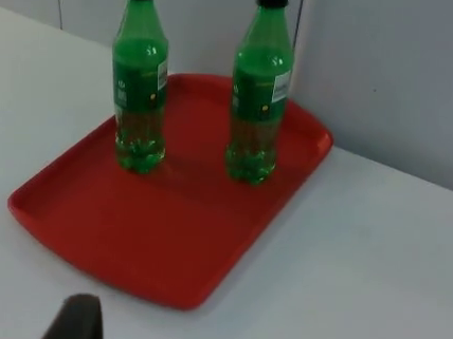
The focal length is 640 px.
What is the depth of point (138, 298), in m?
0.642
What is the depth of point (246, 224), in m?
0.714
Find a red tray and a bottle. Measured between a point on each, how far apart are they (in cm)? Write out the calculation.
Red tray: at (161, 234), depth ≈ 70.4 cm
Bottle: at (140, 44), depth ≈ 67.3 cm
Difference in the image plane ≈ 20.4 cm
Depth difference = 70.4 - 67.3 = 3.1 cm
Total distance = √(difference in the image plane² + depth difference²) = √(20.4² + 3.1²) = 20.6 cm
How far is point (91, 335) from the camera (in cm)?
9.7
